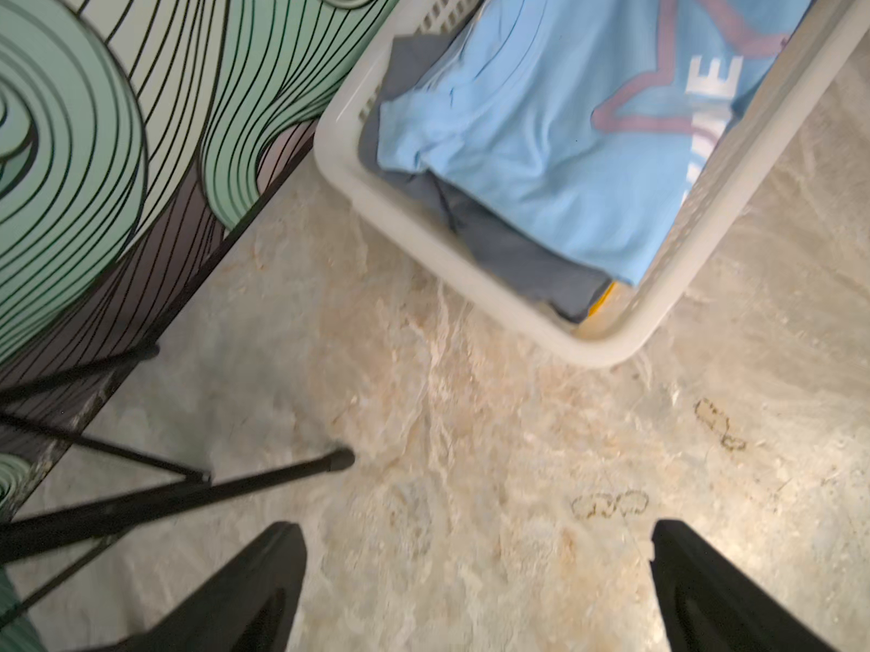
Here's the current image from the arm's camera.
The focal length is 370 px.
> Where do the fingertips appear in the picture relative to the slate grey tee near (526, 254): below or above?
In the picture, the fingertips are below the slate grey tee near (526, 254).
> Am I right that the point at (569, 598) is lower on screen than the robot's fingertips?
Yes.
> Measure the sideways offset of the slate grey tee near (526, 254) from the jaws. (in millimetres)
33 millimetres to the right, roughly.
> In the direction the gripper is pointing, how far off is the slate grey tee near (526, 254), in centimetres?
That'd be 17.9 centimetres.
